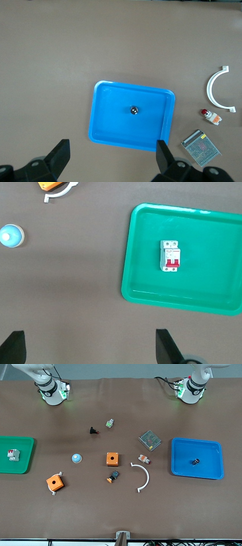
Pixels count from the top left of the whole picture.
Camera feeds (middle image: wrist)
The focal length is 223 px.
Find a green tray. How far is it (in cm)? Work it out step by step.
Position in the image: (207, 228)
Edge pixels: (185, 309), (199, 210)
Apparent size = sqrt((199 - 185)^2 + (309 - 210)^2) = 100 px
True size: about 26.1 cm
Depth = focal length * true size / apparent size = 223 * 26.1 / 100 = 58.2 cm
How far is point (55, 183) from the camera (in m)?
0.53
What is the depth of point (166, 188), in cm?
57.2
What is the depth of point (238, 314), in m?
0.58
